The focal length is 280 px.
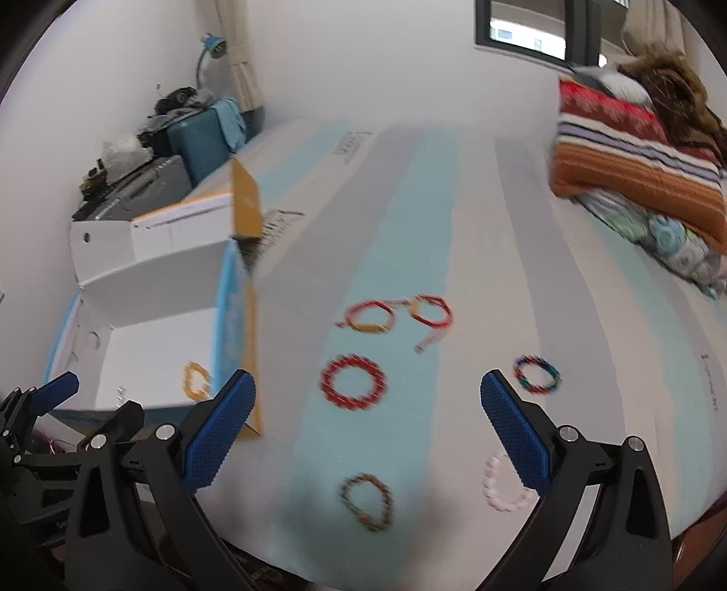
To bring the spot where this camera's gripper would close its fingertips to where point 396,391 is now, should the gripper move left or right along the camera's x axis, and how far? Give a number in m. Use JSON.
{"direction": "right", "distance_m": 0.029}

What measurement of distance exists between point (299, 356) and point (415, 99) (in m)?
1.09

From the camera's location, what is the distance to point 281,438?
0.28m

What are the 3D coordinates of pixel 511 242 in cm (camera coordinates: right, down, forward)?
(29.5, -11.3, 52.8)

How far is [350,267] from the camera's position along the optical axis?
0.47m

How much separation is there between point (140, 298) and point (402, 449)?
1.486ft

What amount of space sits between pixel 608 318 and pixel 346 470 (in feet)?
1.61

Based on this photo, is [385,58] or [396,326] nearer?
[396,326]

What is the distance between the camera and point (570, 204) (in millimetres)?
668

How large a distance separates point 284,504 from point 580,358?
0.43 m

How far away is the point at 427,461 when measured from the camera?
25.6 centimetres

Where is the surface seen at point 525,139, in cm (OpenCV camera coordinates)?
(65.1, -65.9, 91.5)

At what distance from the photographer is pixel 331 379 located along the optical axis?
32.7 cm

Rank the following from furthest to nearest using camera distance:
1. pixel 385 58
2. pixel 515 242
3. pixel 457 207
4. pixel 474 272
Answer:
pixel 385 58 → pixel 457 207 → pixel 515 242 → pixel 474 272

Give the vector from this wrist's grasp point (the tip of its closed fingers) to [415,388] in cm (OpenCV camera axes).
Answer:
(5.2, 7.2, 18.7)

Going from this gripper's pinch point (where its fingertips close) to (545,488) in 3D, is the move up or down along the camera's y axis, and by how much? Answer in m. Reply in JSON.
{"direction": "down", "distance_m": 0.017}

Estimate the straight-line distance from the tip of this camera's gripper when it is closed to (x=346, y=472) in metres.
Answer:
0.19

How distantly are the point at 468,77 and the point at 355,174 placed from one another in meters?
0.67

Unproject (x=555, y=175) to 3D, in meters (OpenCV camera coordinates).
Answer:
(0.572, -0.375, 0.672)

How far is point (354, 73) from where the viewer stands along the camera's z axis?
89.2cm

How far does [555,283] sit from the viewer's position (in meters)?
0.44

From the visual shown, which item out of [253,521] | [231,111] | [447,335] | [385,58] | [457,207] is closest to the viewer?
[253,521]

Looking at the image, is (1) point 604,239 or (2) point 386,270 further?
(1) point 604,239

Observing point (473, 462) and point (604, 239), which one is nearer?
point (473, 462)

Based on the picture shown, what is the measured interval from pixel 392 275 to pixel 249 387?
36.7cm

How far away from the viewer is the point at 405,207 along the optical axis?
2.023 ft

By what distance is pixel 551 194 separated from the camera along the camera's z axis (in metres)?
0.70
